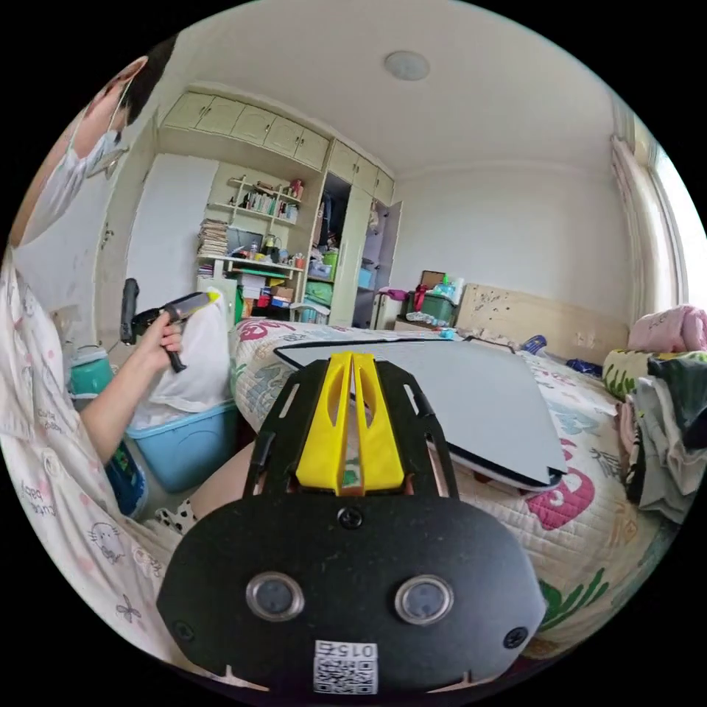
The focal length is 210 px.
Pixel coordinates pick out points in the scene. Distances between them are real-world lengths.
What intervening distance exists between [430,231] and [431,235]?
0.076m

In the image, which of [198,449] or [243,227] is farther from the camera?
[243,227]

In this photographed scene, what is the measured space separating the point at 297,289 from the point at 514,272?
2871 millimetres

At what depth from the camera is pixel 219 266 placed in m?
1.946

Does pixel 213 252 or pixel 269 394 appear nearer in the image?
pixel 269 394

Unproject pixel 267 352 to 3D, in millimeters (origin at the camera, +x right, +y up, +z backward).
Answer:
(-206, 18, -475)

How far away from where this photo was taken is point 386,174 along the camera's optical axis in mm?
2841

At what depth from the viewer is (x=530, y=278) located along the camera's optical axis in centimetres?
192.6

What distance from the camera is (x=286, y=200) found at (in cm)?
254.7

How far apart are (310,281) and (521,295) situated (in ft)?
9.233

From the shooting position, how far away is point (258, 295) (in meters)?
2.594

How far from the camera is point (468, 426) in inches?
8.34

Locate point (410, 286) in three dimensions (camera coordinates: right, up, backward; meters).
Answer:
(0.880, 1.147, -3.071)

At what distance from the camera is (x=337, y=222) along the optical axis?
284.9 cm

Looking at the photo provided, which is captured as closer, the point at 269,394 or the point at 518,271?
the point at 269,394

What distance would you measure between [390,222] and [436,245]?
3.314 feet

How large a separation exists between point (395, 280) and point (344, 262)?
0.881 m

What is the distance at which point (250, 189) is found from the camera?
2.167m

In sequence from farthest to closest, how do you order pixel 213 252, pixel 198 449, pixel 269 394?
pixel 213 252 → pixel 198 449 → pixel 269 394

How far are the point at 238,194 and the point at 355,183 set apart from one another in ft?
5.789

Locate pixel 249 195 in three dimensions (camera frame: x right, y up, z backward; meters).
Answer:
(-1.448, 2.271, -2.150)

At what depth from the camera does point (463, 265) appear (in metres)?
2.506

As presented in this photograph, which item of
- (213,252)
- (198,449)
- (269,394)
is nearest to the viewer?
(269,394)
